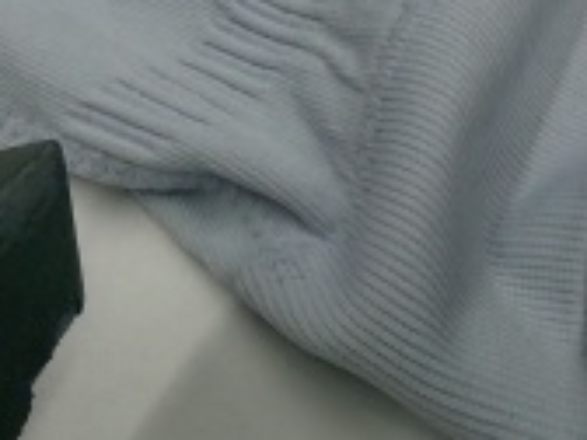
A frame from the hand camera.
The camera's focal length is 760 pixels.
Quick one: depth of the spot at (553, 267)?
0.12 m
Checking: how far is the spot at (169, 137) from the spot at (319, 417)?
0.05 m
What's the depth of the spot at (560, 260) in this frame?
0.12 m
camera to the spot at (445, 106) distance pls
0.12 m
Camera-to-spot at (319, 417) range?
0.11 m
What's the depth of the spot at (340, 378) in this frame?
0.11 m
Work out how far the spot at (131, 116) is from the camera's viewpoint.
0.13 m
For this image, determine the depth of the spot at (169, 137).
0.13 m
